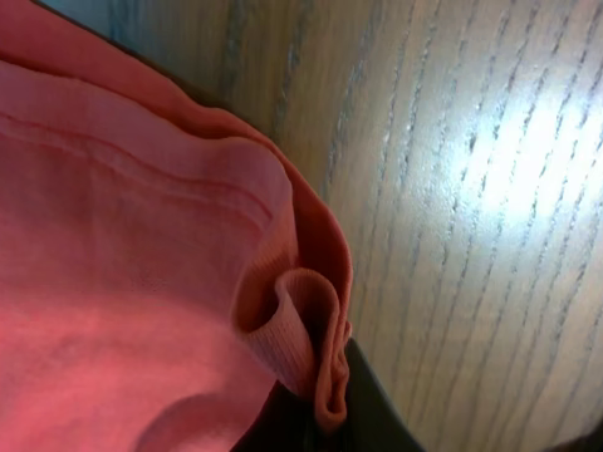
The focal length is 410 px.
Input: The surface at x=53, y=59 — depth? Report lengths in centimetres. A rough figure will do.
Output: Depth: 9 centimetres.
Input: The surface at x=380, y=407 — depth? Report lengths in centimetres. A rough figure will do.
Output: Depth: 6 centimetres.
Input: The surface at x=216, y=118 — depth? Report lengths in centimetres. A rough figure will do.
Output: Depth: 9 centimetres.
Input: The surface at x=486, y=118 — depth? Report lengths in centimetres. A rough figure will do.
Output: Depth: 9 centimetres.
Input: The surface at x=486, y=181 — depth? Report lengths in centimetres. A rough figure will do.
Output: Depth: 10 centimetres.
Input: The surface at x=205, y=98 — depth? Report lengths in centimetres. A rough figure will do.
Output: Depth: 9 centimetres.
